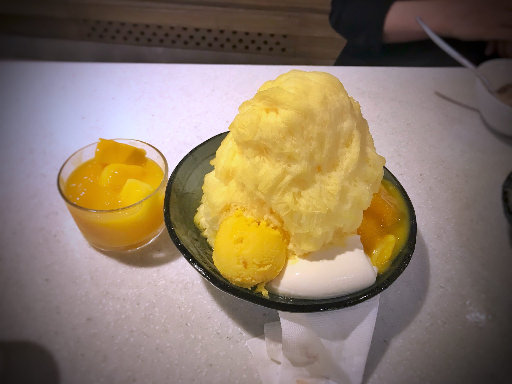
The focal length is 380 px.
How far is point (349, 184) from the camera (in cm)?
25.9
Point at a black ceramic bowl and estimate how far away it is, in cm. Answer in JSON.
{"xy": [200, 249], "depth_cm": 28.2}
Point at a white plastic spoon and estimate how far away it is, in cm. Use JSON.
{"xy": [454, 54], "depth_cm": 41.3}
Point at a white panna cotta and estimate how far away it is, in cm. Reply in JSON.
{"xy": [326, 272], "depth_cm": 25.6}
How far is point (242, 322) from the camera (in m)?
0.297
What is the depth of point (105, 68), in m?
0.536
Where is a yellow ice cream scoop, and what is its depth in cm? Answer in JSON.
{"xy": [249, 252], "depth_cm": 24.7}
